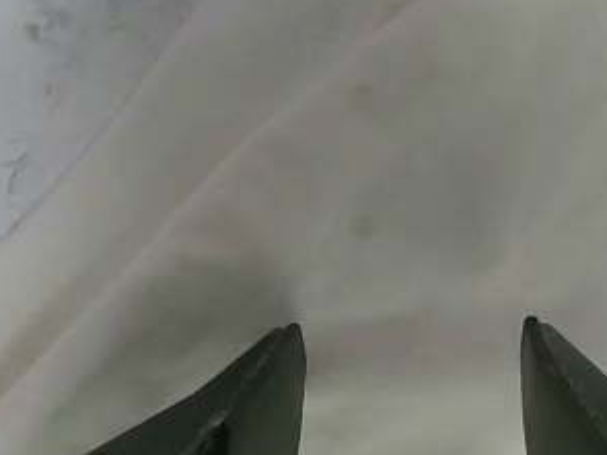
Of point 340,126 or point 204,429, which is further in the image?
point 340,126

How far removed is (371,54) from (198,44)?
2.9cm

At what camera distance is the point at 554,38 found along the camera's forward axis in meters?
0.146

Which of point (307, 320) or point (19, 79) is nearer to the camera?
point (19, 79)

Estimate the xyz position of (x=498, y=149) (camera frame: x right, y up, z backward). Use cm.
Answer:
(3.8, 1.5, -15.3)

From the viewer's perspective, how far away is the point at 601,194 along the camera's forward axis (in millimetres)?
163

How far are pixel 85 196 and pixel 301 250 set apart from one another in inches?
1.51

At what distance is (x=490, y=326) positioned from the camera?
17.0cm

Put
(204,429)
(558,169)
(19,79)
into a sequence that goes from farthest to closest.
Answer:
(558,169), (19,79), (204,429)

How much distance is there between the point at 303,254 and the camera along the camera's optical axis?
152 mm

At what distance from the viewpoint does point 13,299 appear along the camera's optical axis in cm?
14.6

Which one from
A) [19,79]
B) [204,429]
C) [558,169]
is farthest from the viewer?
[558,169]

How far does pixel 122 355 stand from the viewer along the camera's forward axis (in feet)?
0.500

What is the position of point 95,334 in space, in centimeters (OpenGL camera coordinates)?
(-3.7, -1.9, -15.0)

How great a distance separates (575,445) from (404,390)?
7.8 cm

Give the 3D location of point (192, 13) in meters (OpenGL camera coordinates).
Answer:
(-0.017, 0.034, -0.134)

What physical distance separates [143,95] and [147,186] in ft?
0.051

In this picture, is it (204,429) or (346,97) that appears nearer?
(204,429)

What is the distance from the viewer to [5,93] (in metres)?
0.133

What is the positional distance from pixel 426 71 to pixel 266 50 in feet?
0.094

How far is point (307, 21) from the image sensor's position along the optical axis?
0.453 feet

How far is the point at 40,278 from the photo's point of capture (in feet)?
0.478

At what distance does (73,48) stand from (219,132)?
2.6 centimetres
